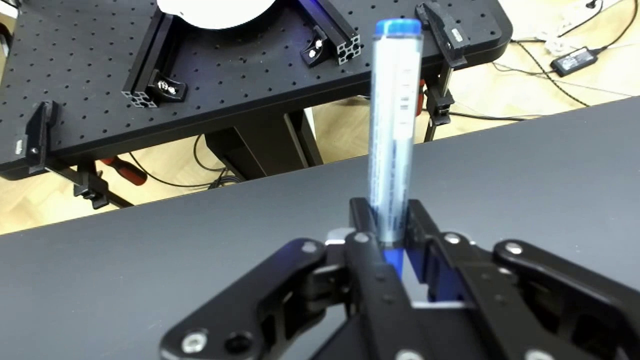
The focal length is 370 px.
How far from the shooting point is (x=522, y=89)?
132.4cm

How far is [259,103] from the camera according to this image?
445mm

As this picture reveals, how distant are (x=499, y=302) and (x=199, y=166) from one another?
1355 mm

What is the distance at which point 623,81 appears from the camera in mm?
1258

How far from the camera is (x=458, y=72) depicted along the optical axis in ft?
4.575

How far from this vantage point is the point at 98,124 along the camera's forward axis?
0.458m

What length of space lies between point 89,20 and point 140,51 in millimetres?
168

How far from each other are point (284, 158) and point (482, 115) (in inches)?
36.12

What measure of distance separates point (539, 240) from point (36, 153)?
1.849 feet

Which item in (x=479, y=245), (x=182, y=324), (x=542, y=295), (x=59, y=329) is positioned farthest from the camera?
(x=59, y=329)

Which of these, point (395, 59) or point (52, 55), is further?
point (52, 55)

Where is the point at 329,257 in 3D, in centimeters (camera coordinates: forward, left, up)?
(12.4, -0.3, -2.6)

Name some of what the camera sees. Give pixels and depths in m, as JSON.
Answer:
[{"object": "pen", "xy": [395, 115], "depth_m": 0.141}]

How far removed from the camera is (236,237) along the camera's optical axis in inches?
16.18

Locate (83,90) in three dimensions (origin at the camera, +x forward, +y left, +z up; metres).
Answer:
(0.487, 0.315, 0.121)

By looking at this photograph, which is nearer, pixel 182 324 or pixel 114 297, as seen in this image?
pixel 182 324

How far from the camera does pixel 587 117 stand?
0.411 m

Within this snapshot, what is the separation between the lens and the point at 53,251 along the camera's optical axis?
0.438 m
